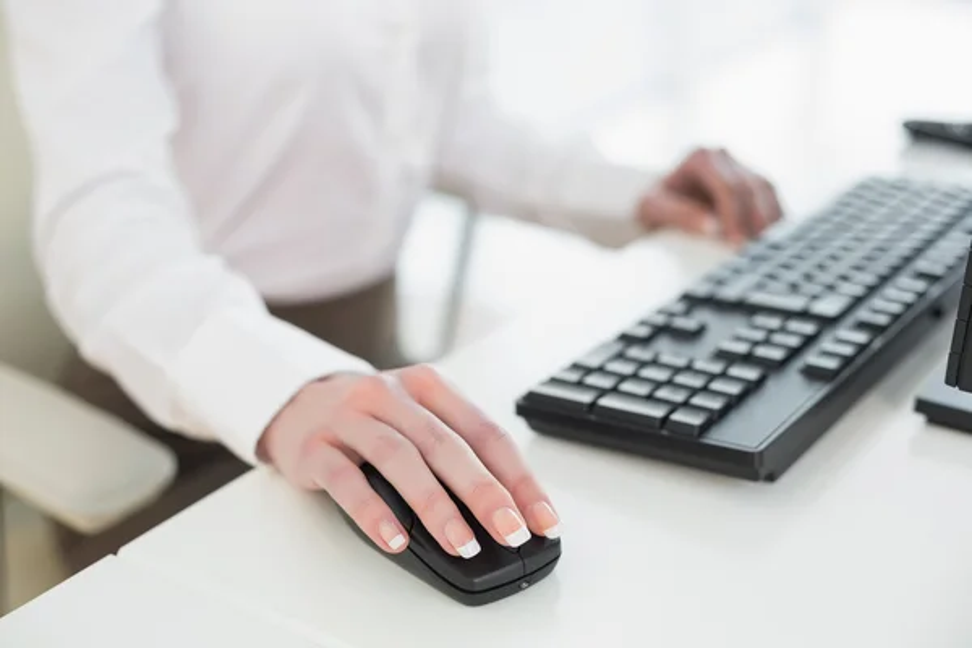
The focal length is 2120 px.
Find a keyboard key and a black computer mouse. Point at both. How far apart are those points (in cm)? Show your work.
Keyboard key: at (634, 410), depth ≈ 97.3 cm
Black computer mouse: at (460, 571), depth ≈ 87.3 cm
Difference across the image ≈ 10.0 cm
Depth difference = 97.3 - 87.3 = 10.0 cm
Straight-line distance = sqrt(difference across the image^2 + depth difference^2) = sqrt(10.0^2 + 10.0^2) = 14.1 cm
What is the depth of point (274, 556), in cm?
92.0
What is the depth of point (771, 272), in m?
1.13
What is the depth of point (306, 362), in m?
1.02
